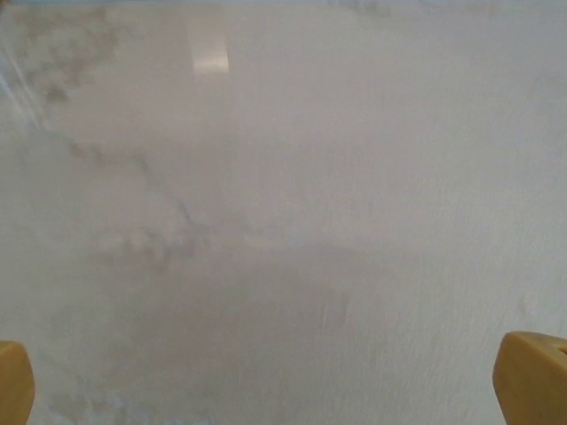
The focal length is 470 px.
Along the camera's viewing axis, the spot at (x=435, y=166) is 28.4 centimeters out.
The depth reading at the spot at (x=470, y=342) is 21.8 centimeters.
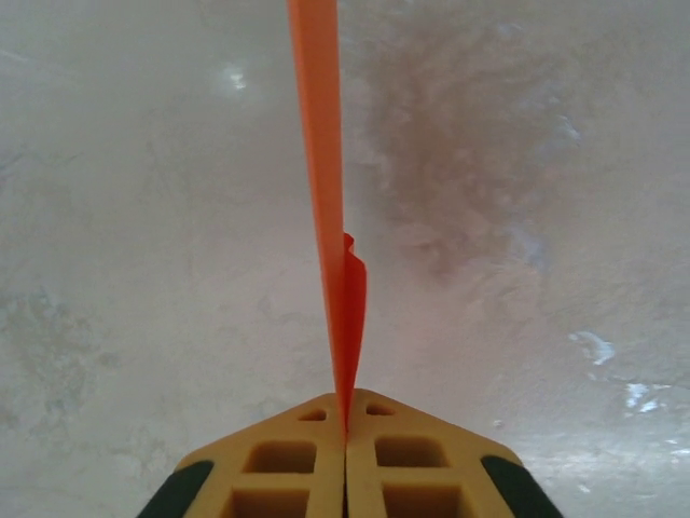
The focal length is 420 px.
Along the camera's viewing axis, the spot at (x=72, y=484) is 31.3 centimeters out.
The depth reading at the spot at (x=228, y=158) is 21.6 centimeters.
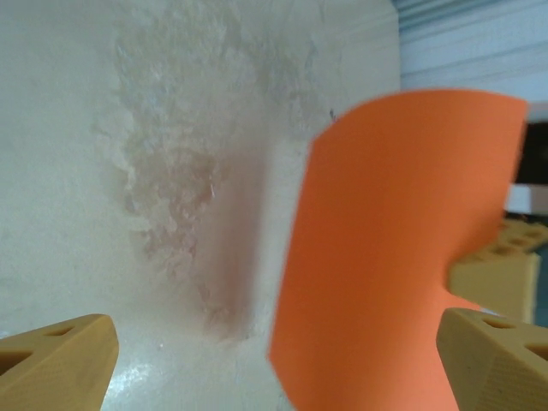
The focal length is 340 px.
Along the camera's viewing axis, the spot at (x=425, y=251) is 17.1 centimeters out.
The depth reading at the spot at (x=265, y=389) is 31.6 centimeters.
